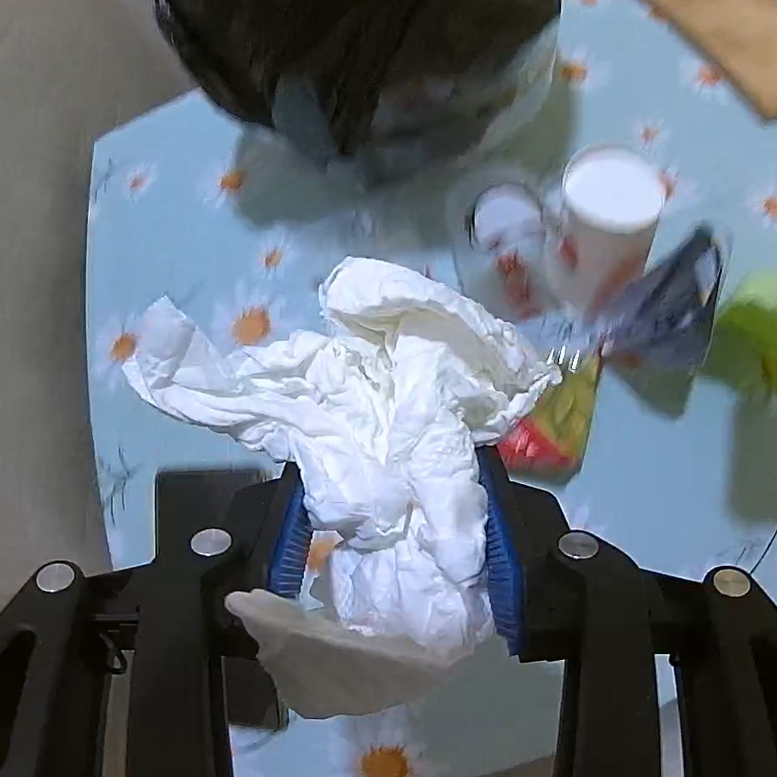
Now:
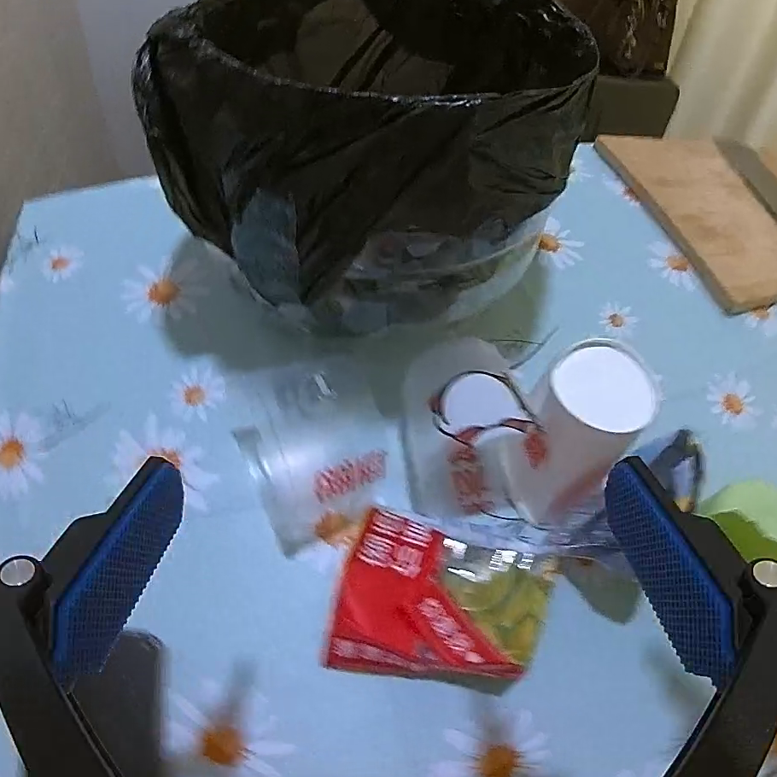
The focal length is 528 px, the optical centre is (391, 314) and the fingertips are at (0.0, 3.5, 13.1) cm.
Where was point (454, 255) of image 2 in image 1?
[465, 94]
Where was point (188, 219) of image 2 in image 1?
[233, 113]
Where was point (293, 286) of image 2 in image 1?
[332, 147]
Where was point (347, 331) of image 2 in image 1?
[391, 177]
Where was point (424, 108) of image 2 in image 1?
out of view
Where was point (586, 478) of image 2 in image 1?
[613, 278]
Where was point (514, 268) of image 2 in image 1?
[532, 96]
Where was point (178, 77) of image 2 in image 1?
[191, 6]
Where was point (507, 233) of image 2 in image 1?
[502, 64]
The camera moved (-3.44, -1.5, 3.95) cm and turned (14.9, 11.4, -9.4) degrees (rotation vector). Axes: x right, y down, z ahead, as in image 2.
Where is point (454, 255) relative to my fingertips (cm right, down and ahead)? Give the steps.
In image 1: (465, 94)
Lens distortion: too large to triangulate
Estimated depth ~ 24.6 cm
Right of the camera = (x - centre x) * depth / focal length = (454 - 391) * 24.6 / 528 = 2.9 cm
Down from the camera = (y - centre y) * depth / focal length = (255 - 314) * 24.6 / 528 = -2.7 cm
Offset = (right, down, depth) - fingertips = (2.9, -2.7, 24.6) - (0.0, 3.5, 13.1) = (2.9, -6.2, 11.5) cm
Would the fingertips close on that exact spot? no
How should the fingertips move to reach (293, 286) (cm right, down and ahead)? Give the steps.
In image 1: (332, 147)
Lens distortion: small
Without the rotation = (332, 147) rotated by (-14.9, -11.4, 9.4) degrees = (245, 270)
Shift in x = 245 - 293 = -48 px
Pixels from centre = 245 - 391 = -146 px
Depth = (focal length * move right - pixels from centre * move ahead) / shift = (528 * (-3.44) - (-146) * 3.95) / (-48) = (-1816.32 - (-576.7)) / (-48) = -1239.62 / (-48) = 25.8 cm
Right of the camera = (x - centre x) * depth / focal length = (293 - 391) * 25.8 / 528 = -4.8 cm
Down from the camera = (y - centre y) * depth / focal length = (286 - 314) * 25.8 / 528 = -1.4 cm
Offset = (right, down, depth) - fingertips = (-4.8, -1.4, 25.8) - (0.0, 3.5, 13.1) = (-4.8, -4.9, 12.7) cm
Would the fingertips close on that exact spot? no
